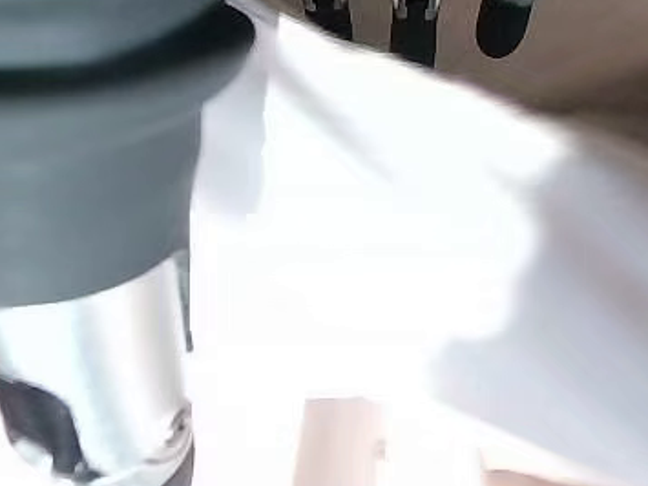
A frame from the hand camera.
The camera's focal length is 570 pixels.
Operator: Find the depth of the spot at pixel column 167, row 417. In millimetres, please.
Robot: 85 mm
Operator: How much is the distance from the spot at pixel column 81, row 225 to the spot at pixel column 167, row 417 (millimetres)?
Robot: 35 mm
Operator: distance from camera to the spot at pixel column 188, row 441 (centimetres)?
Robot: 9.2 cm
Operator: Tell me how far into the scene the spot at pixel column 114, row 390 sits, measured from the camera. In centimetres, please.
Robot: 7.8 cm
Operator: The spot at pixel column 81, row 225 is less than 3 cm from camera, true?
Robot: no
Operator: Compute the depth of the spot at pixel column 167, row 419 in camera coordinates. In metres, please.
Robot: 0.086 m
